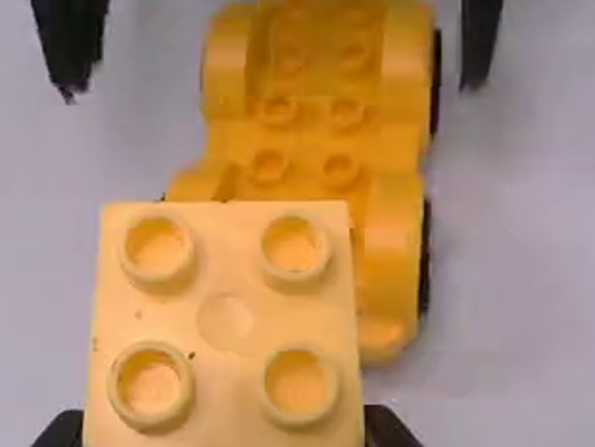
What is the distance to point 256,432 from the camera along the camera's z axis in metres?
0.086

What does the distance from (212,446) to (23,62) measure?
18.2 cm

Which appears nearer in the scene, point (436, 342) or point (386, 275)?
point (386, 275)

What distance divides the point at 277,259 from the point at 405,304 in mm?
66

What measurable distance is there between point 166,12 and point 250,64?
66 mm

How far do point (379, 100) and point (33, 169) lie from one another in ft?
0.334

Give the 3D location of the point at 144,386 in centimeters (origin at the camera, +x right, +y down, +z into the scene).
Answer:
(-1.8, 1.9, 8.7)

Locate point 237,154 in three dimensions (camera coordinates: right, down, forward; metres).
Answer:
(-0.014, -0.016, 0.177)

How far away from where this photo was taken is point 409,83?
0.569ft

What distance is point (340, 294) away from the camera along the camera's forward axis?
0.093 metres

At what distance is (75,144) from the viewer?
214mm

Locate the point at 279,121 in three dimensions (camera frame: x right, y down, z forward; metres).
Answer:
(-0.005, -0.024, 0.177)

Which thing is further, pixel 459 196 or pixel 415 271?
pixel 459 196

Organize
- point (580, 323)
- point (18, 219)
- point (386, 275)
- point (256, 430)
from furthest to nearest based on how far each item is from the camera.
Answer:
point (18, 219), point (580, 323), point (386, 275), point (256, 430)

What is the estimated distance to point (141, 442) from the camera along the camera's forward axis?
3.35 inches

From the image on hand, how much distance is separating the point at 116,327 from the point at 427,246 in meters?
0.105

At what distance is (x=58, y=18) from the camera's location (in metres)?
0.161

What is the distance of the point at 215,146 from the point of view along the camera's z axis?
0.591ft

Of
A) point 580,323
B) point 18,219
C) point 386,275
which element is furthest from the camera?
point 18,219

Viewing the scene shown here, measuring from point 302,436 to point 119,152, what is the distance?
0.142m

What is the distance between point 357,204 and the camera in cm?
16.6

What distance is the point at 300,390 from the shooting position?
88 millimetres

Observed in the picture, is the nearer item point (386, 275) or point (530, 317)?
point (386, 275)
